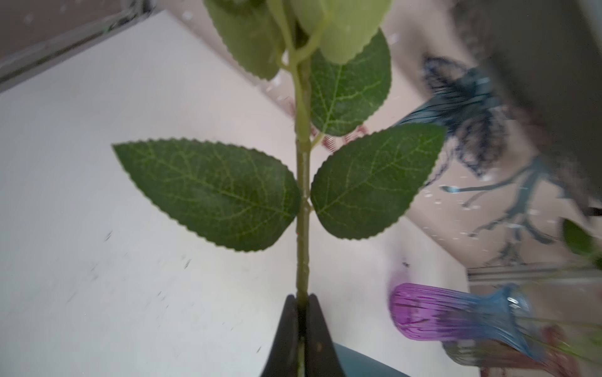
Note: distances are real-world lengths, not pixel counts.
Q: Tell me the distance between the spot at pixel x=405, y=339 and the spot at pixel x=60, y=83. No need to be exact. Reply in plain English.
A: Roughly 30 inches in a straight line.
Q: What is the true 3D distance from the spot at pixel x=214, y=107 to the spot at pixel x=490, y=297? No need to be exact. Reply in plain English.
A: Around 23 inches, point to point.
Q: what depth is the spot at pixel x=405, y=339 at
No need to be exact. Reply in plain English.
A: Its depth is about 19 inches.
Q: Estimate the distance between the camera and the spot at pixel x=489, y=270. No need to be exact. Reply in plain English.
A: 29 inches.
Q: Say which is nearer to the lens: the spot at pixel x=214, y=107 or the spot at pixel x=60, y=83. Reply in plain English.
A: The spot at pixel x=60, y=83.
